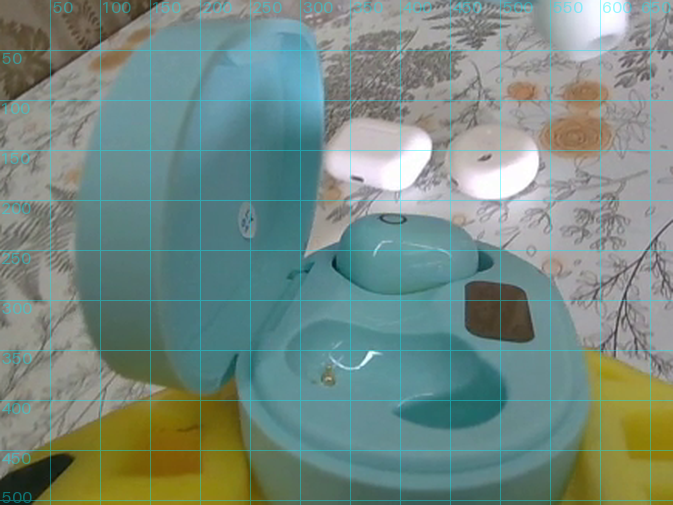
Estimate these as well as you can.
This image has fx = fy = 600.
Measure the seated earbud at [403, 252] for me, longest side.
2.1cm
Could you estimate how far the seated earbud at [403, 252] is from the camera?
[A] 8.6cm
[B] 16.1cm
A
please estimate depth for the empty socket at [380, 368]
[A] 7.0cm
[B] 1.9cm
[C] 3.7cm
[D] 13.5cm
A
